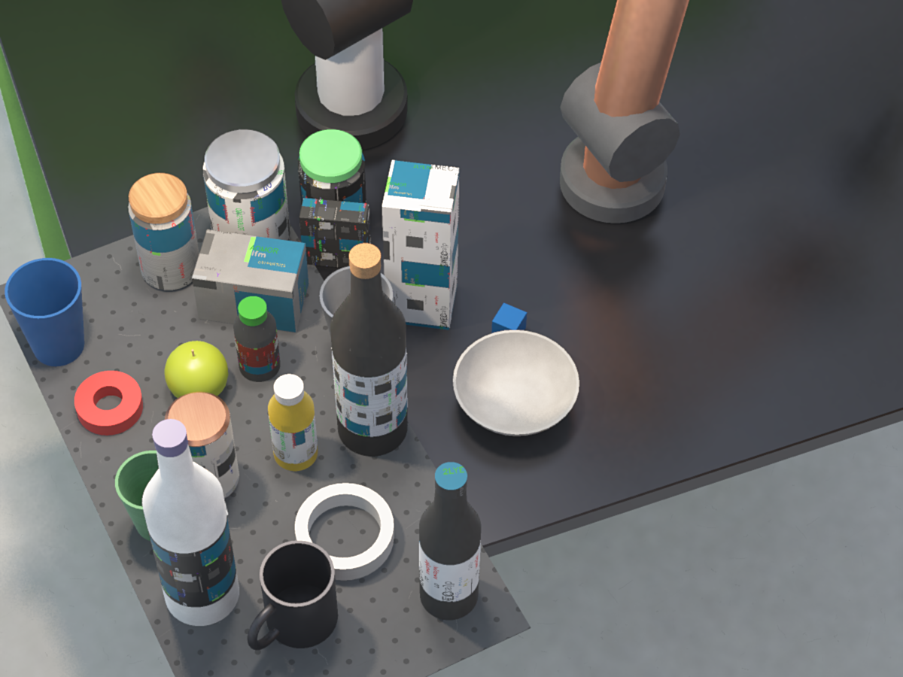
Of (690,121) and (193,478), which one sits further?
(690,121)

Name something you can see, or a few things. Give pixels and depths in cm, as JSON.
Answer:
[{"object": "jar", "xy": [247, 186], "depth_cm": 207.8}]

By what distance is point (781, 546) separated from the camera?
107.75 inches

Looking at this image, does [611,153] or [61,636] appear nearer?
[611,153]

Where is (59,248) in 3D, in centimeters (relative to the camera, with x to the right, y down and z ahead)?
(-60.0, -13.7, 291.4)

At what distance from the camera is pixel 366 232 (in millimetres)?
2133

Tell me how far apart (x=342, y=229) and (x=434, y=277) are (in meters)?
0.135

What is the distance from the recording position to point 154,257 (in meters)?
2.117

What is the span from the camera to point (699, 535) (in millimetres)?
2746

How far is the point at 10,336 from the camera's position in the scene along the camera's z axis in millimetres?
2939

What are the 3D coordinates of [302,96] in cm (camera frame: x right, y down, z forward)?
(-17.9, -29.2, 230.1)

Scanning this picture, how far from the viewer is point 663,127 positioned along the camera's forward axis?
213.8cm

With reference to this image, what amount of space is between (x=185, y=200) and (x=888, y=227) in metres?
0.818

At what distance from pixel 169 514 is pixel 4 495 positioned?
42.73 inches

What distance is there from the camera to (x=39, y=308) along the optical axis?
210.7 cm

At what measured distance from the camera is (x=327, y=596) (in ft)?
6.091

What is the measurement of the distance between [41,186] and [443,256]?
0.972m
